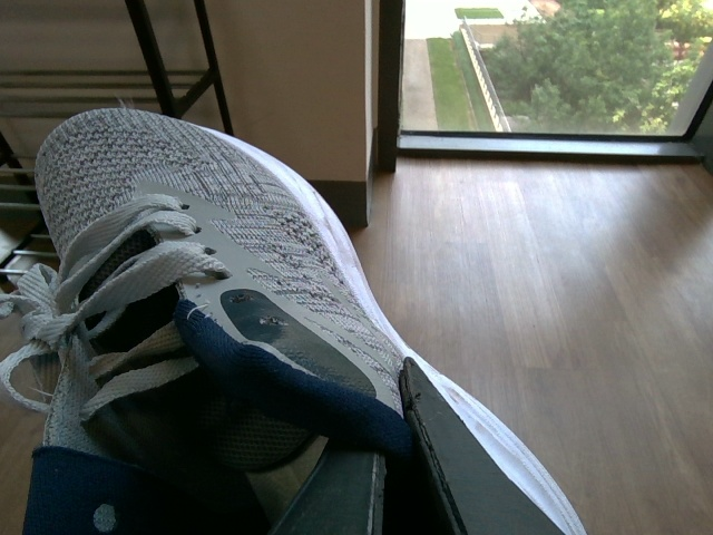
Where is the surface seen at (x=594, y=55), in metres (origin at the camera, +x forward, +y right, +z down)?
(1.150, 0.622, -0.569)

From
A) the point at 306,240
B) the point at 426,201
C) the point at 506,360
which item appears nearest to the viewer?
the point at 306,240

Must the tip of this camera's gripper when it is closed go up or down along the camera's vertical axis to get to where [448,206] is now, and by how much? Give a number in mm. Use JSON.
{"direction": "up", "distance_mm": 182}

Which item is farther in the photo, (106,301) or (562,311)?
(562,311)

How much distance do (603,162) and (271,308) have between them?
1.391 m

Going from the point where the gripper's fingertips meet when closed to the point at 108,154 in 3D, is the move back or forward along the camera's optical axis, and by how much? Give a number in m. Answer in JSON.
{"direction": "forward", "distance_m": 0.062}

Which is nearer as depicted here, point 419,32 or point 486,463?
point 486,463

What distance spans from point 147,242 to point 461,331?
0.703 meters

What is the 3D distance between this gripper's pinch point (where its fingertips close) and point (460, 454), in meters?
0.034

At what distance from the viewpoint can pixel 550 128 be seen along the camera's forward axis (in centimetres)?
127.9

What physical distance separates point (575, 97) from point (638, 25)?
0.674ft

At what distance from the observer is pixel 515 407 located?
26.59 inches

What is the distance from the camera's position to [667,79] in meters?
1.175

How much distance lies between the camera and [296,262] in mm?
132

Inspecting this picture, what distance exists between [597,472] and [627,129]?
3.446 feet

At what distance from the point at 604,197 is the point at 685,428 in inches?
25.08

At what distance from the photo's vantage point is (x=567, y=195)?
3.684ft

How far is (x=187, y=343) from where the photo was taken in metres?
0.088

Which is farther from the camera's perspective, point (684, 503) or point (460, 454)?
point (684, 503)

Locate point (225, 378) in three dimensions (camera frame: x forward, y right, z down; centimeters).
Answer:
(7.5, -2.2, 1.8)

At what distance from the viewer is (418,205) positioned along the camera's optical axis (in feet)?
3.533

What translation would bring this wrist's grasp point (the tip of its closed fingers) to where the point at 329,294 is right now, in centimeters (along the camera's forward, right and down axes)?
(2.1, -1.5, -1.6)

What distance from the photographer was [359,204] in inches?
39.83

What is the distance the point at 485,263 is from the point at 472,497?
0.889 m

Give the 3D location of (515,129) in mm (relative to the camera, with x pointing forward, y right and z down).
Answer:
(1287, 463, -416)

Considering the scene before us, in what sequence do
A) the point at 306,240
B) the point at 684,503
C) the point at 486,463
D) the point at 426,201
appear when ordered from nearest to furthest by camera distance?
the point at 486,463 → the point at 306,240 → the point at 684,503 → the point at 426,201

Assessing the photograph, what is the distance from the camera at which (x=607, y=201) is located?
110.6 centimetres
